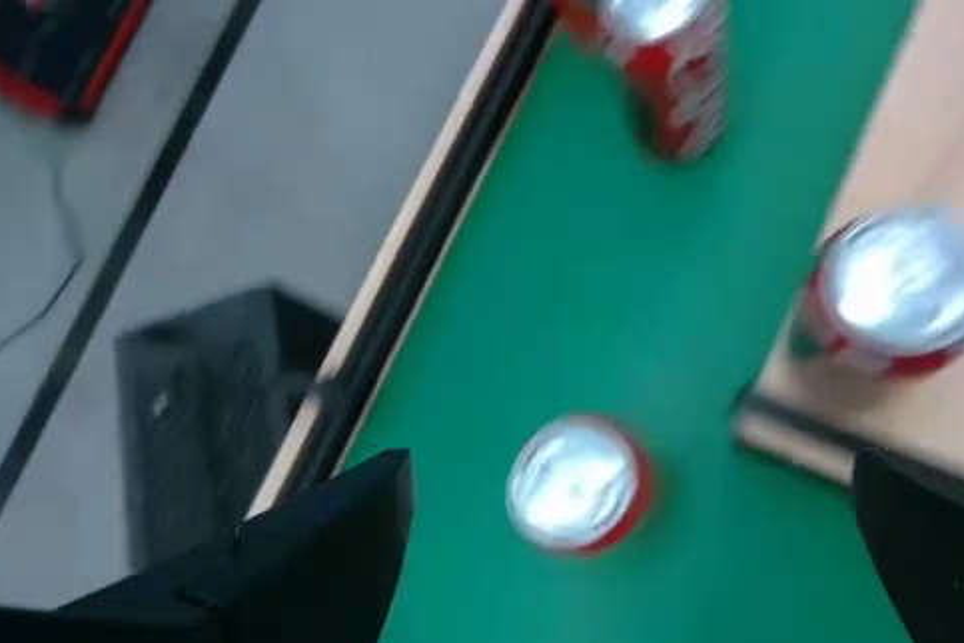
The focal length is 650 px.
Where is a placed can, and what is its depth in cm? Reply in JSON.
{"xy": [897, 296], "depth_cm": 22.4}
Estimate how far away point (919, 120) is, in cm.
35.1
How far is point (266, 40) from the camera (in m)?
1.65
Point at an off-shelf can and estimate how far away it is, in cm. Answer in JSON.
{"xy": [577, 482], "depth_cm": 27.5}
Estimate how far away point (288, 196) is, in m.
1.53
